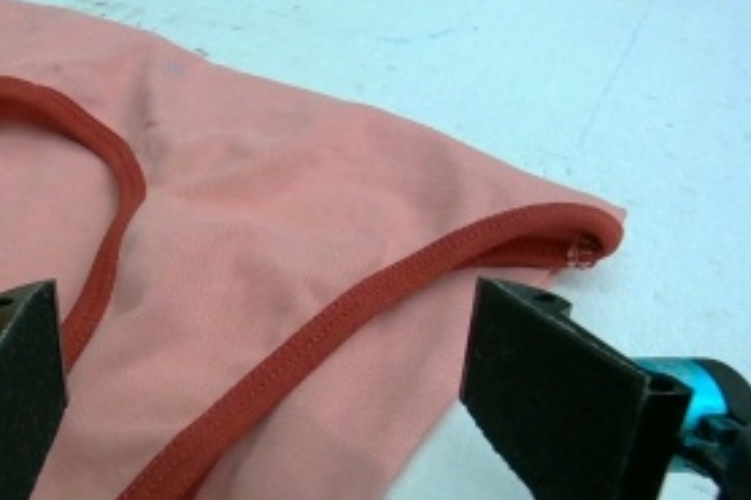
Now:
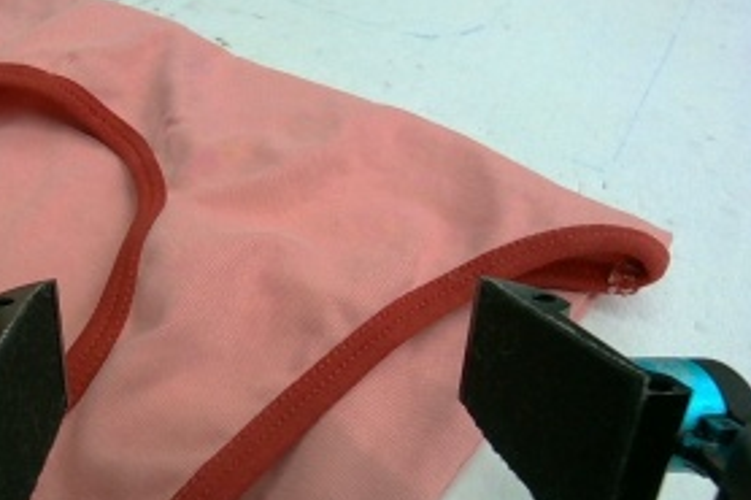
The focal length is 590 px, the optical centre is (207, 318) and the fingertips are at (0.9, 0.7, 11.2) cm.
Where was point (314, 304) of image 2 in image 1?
[286, 284]
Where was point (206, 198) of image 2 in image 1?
[184, 192]
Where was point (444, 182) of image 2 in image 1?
[410, 170]
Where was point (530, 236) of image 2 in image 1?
[491, 217]
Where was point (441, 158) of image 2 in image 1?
[408, 148]
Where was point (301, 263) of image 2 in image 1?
[273, 248]
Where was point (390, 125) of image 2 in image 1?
[359, 121]
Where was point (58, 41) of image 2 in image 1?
[43, 55]
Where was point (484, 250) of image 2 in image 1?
[448, 230]
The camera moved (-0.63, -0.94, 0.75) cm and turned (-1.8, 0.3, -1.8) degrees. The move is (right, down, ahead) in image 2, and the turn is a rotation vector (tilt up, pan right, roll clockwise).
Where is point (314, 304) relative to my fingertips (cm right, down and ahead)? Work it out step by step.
In image 1: (286, 284)
Lens distortion: small
Corrected for the turn = (286, 284) rotated by (1.8, -0.3, 1.8) degrees = (284, 268)
Shift in y = 268 - 304 = -36 px
Pixels from centre = 268 - 318 = -50 px
Depth = (focal length · move down - pixels from centre · move ahead) / shift = (590 · (-0.94) - (-50) · 0.75) / (-36) = (-554.6 - (-37.5)) / (-36) = -517.1 / (-36) = 14.4 cm
Right of the camera = (x - centre x) · depth / focal length = (314 - 207) · 14.4 / 590 = 2.6 cm
Down from the camera = (y - centre y) · depth / focal length = (304 - 318) · 14.4 / 590 = -0.3 cm
From the fingertips = (right, down, depth) - fingertips = (2.6, -0.3, 14.4) - (0.9, 0.7, 11.2) = (1.7, -1.0, 3.2) cm
Between the fingers? no
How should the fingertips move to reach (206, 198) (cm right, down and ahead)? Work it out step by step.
In image 1: (184, 192)
Lens distortion: small
Corrected for the turn = (184, 192) rotated by (1.8, -0.3, 1.8) degrees = (185, 172)
Shift in y = 172 - 198 = -26 px
Pixels from centre = 172 - 318 = -146 px
Depth = (focal length · move down - pixels from centre · move ahead) / shift = (590 · (-0.94) - (-146) · 0.75) / (-26) = (-554.6 - (-109.5)) / (-26) = -445.1 / (-26) = 17.1 cm
Right of the camera = (x - centre x) · depth / focal length = (206 - 207) · 17.1 / 590 = 0.0 cm
Down from the camera = (y - centre y) · depth / focal length = (198 - 318) · 17.1 / 590 = -3.5 cm
From the fingertips = (right, down, depth) - fingertips = (0.0, -3.5, 17.1) - (0.9, 0.7, 11.2) = (-0.9, -4.2, 5.9) cm
Between the fingers? no
